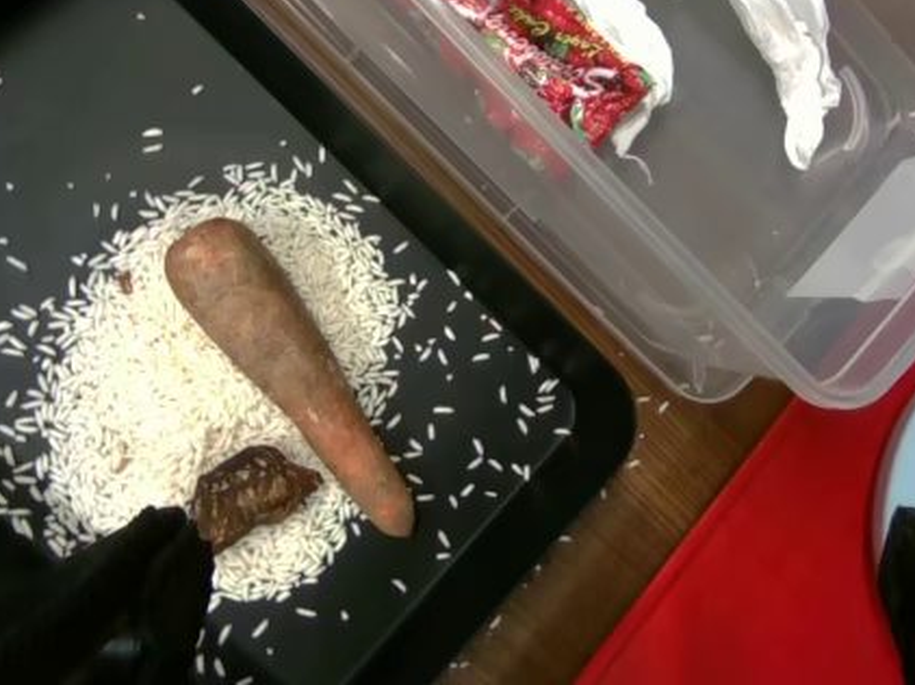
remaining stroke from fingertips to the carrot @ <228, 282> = 131 millimetres.
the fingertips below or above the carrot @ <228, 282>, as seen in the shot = Below.
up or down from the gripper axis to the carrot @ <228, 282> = Down.
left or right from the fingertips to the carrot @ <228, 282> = Left.
